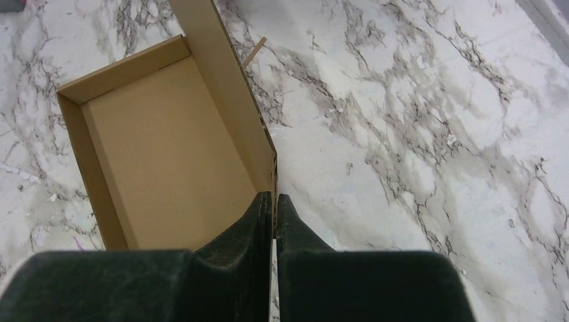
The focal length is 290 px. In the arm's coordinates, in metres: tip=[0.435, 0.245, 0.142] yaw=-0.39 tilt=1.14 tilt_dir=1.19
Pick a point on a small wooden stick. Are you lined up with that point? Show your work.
Small wooden stick: pixel (264, 39)
Spot straight below the gripper: (286, 218)
Error right in the picture ≈ -0.023 m
Error up in the picture ≈ 0.192 m
Picture right, in the arm's axes = (cos(yaw), sin(yaw)) = (cos(-0.39), sin(-0.39)) = (0.925, -0.380)
Picture up, in the arm's axes = (-sin(yaw), cos(yaw)) = (0.380, 0.925)
Move = error right × picture right + error up × picture up = -0.023 × (0.925, -0.380) + 0.192 × (0.380, 0.925) = (0.052, 0.186) m
Goal = tip + move = (0.435, 0.245) + (0.052, 0.186) = (0.487, 0.431) m
Distance to move = √(0.052² + 0.186²) = 0.193 m
Lined up (within 0.02 m)? 0.193 ≥ 0.02, so no
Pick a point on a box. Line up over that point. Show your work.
Box: pixel (172, 144)
Spot straight below the gripper: (286, 218)
Error right in the picture ≈ -0.111 m
Error up in the picture ≈ 0.073 m
Picture right, in the arm's axes = (cos(yaw), sin(yaw)) = (cos(-0.39), sin(-0.39)) = (0.925, -0.380)
Picture up, in the arm's axes = (-sin(yaw), cos(yaw)) = (0.380, 0.925)
Move = error right × picture right + error up × picture up = -0.111 × (0.925, -0.380) + 0.073 × (0.380, 0.925) = (-0.075, 0.110) m
Goal = tip + move = (0.435, 0.245) + (-0.075, 0.110) = (0.360, 0.355) m
Distance to move = √((-0.075)² + 0.110²) = 0.133 m
Lined up before the move (within 0.02 m)? 0.133 ≥ 0.02, so no
